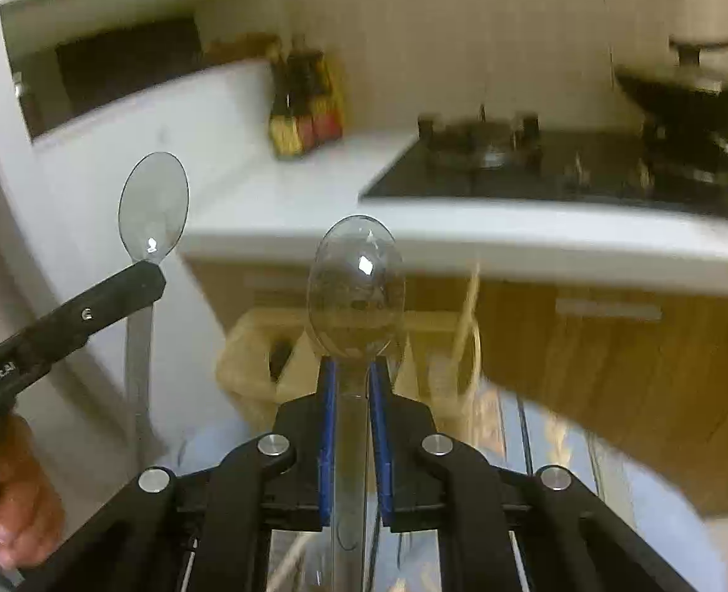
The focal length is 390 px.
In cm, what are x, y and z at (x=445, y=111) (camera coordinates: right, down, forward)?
(20.7, -45.9, 87.2)

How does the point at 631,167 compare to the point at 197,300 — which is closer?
the point at 631,167

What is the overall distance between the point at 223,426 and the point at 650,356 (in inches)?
22.06

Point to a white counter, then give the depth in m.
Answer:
[543,240], 0.380 m

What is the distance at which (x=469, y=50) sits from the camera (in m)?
0.752

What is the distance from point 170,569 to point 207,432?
0.399m

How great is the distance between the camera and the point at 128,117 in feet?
1.683

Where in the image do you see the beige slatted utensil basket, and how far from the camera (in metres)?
[255, 341], 0.308 metres

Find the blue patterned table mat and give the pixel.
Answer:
[655,509]

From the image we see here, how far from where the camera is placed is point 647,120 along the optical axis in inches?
19.26

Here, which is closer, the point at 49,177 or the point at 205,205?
the point at 49,177

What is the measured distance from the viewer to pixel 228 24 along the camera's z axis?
884 mm

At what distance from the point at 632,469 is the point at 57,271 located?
2.431ft

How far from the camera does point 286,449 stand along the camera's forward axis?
0.077m

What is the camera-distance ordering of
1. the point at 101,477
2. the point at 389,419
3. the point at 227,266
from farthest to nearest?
the point at 101,477 → the point at 227,266 → the point at 389,419

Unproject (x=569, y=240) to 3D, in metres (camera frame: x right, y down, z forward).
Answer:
(0.221, -0.057, 0.369)

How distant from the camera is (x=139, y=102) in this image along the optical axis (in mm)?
523

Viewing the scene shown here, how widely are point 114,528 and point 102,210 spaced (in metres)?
0.613

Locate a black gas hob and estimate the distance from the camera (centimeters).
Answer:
(575, 172), 44.6 centimeters

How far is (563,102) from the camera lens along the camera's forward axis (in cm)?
73.6

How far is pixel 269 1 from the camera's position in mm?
805
